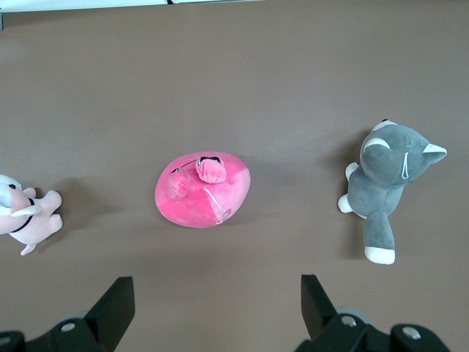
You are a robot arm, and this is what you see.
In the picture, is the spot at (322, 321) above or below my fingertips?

below

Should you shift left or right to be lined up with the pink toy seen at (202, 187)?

left

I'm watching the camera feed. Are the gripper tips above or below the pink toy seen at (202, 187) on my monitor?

below

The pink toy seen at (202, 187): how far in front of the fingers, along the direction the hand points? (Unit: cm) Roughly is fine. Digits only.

33

